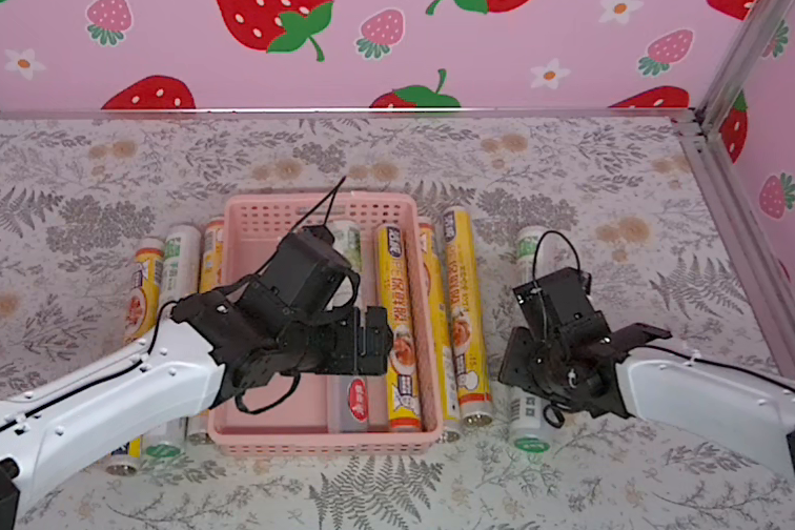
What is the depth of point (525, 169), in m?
1.170
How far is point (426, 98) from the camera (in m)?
1.259
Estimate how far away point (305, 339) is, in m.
0.700
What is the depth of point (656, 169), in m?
1.172
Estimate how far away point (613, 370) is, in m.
0.653
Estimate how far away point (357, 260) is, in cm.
102.9
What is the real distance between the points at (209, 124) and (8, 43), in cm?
32.4
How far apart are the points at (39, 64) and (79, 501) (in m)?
0.658
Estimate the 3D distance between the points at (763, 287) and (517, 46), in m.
0.485
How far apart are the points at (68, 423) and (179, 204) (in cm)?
65.2
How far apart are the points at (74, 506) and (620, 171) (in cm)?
88.8
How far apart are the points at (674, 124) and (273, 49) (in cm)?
66.3
